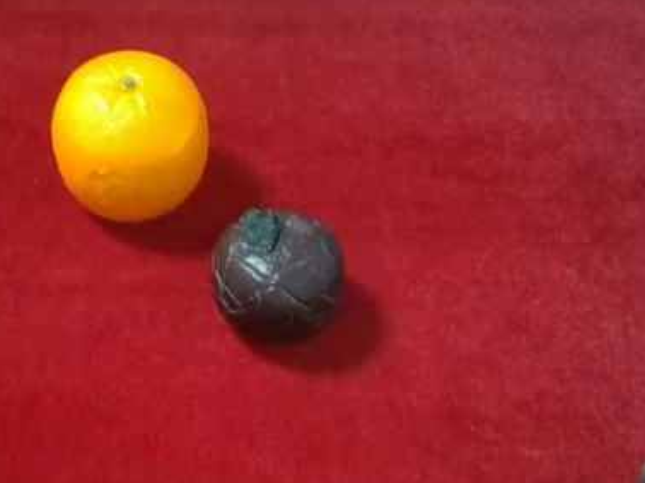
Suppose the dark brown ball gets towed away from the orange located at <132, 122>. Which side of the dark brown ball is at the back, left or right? left
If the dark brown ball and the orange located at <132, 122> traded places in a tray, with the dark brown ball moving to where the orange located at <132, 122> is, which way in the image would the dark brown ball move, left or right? left
